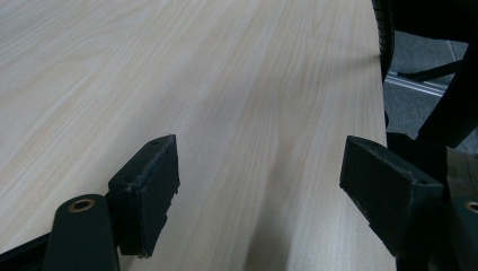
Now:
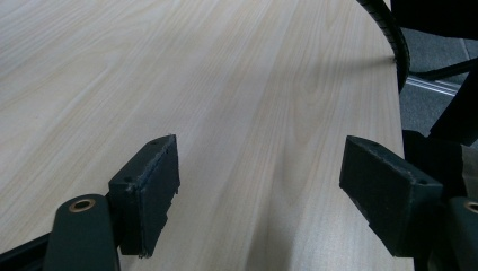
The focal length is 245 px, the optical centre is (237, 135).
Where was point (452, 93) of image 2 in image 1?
[440, 94]
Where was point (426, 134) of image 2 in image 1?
[415, 135]
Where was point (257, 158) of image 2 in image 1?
[241, 166]
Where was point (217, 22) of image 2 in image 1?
[202, 26]
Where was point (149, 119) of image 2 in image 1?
[130, 126]
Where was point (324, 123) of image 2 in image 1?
[309, 129]
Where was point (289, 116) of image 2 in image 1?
[274, 122]
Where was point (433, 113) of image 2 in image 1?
[422, 113]
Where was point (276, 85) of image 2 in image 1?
[261, 90]
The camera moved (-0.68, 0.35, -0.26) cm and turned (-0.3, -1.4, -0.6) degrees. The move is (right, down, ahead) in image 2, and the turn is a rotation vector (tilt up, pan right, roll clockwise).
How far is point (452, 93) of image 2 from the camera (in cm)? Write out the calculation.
Same point in image 1: (440, 94)
Lens distortion: small
Corrected for the turn = (440, 94) rotated by (0.3, 1.4, 0.6) degrees = (451, 94)
Parallax in x = 451 − 452 = -1 px, too small to triangulate
Estimated depth ≈ 119.1 cm
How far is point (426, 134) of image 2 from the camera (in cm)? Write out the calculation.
Same point in image 1: (415, 135)
Lens distortion: small
Corrected for the turn = (415, 135) rotated by (0.3, 1.4, 0.6) degrees = (424, 136)
Parallax in x = 424 − 426 = -2 px, too small to triangulate
Estimated depth ≈ 103.8 cm
